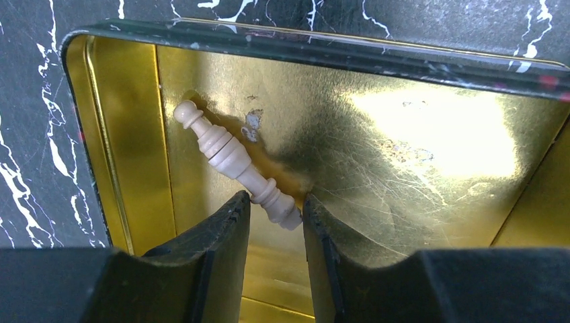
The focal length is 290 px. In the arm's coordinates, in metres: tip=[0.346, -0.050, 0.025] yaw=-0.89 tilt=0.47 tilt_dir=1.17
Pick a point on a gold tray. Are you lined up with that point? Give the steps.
Gold tray: at (416, 155)
Going straight down, the gripper lands at: (275, 198)
Offset right in the picture ≈ 0.063 m
Offset up in the picture ≈ 0.030 m
Picture right, in the arm's axes = (cos(yaw), sin(yaw)) = (cos(-0.89), sin(-0.89)) = (0.629, -0.777)
Picture up, in the arm's axes = (-sin(yaw), cos(yaw)) = (0.777, 0.629)
Move = offset right · picture right + offset up · picture up = 0.063 · (0.629, -0.777) + 0.030 · (0.777, 0.629) = (0.063, -0.030) m
New position = tip + move = (0.346, -0.050) + (0.063, -0.030) = (0.409, -0.080) m
Length of the move = √(0.063² + (-0.030)²) = 0.070 m
Lined up (within 0.02 m)? 0.070 ≥ 0.02, so no
